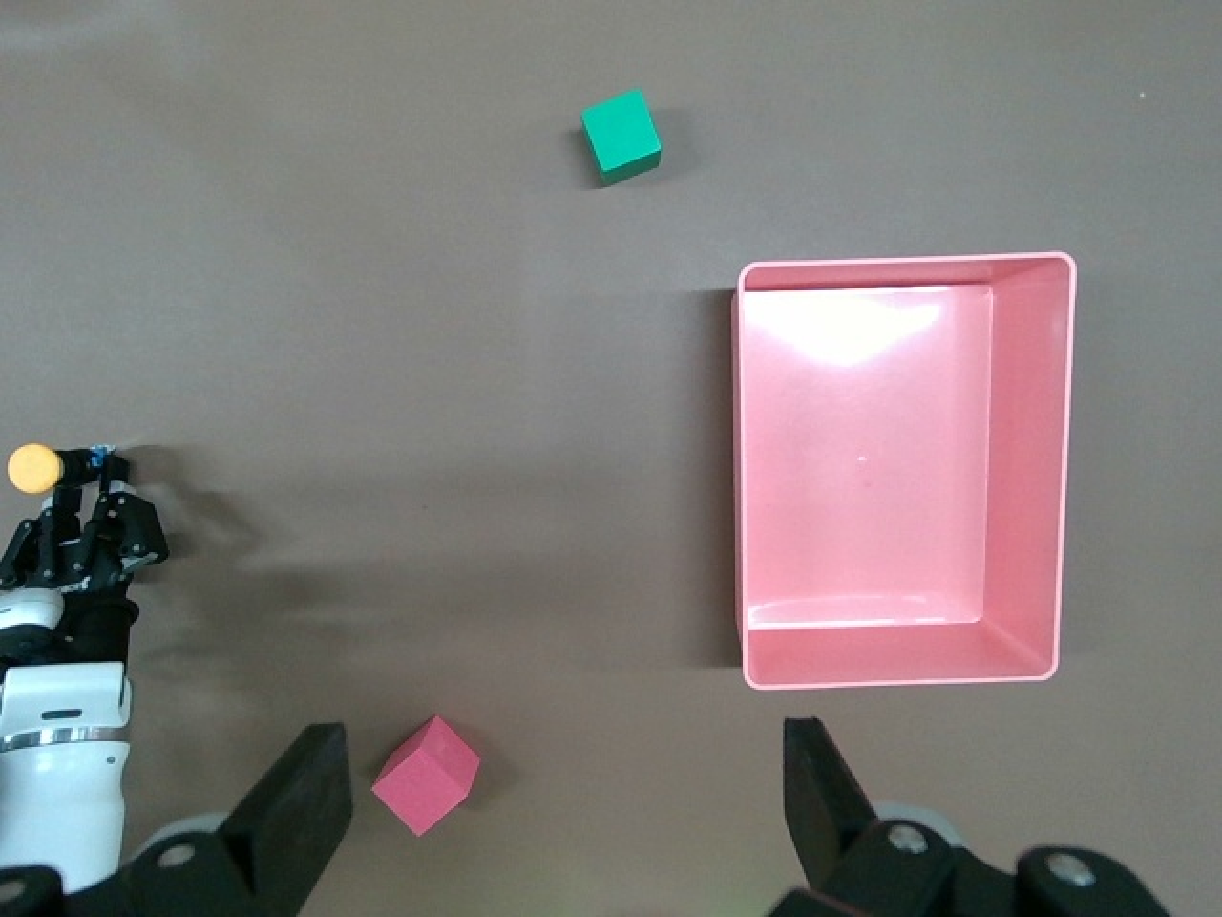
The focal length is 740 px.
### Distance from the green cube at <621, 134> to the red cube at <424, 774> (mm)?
Around 544mm, point to point.

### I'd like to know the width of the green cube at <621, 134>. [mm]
About 52mm.

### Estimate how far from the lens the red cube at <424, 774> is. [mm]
Looks like 621mm.

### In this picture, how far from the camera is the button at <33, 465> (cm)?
About 57.0cm from the camera.

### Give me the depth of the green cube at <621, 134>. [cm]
Around 56.5cm.

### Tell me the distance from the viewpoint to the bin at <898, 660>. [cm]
Looks like 60.1cm.

